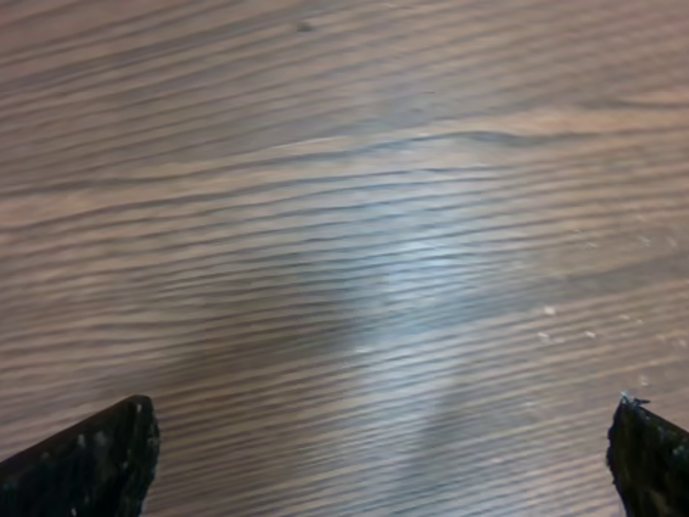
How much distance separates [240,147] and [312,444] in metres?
0.116

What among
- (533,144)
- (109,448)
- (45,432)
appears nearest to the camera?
(109,448)

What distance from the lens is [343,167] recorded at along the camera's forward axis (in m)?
0.187

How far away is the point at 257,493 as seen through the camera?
6.64 inches

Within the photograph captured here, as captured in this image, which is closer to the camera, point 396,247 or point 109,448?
point 109,448

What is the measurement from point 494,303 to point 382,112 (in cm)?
9.0

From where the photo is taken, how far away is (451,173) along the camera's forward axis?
18.8 cm

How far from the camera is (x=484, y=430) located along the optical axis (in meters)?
0.174

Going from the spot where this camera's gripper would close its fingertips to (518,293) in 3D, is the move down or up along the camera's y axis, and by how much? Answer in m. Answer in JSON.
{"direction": "up", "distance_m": 0.020}

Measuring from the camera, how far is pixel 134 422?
3.58 inches

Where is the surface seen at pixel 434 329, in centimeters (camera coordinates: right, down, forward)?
(3.5, 2.7, 17.9)

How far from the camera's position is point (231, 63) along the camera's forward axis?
0.191 m

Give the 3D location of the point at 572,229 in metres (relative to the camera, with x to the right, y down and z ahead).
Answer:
(0.095, -0.012, 0.186)

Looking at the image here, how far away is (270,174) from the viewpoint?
0.185 meters

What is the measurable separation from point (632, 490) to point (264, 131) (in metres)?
0.165

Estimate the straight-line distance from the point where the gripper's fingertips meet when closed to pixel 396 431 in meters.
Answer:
0.085

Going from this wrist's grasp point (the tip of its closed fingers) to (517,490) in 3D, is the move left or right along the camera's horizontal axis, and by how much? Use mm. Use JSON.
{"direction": "right", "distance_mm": 57}

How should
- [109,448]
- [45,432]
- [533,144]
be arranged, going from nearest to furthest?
1. [109,448]
2. [45,432]
3. [533,144]

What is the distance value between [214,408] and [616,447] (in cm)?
13.2

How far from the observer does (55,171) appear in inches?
7.19

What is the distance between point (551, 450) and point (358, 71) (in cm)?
17.0

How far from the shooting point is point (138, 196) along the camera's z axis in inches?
7.18

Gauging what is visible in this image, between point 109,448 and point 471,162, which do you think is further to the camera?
point 471,162

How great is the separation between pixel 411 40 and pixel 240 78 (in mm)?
73

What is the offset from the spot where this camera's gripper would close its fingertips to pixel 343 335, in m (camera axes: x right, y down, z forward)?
(-0.008, -0.005, 0.083)

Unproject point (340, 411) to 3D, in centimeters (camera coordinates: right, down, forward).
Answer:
(-0.1, 5.6, 17.3)

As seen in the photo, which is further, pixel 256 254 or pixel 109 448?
pixel 256 254
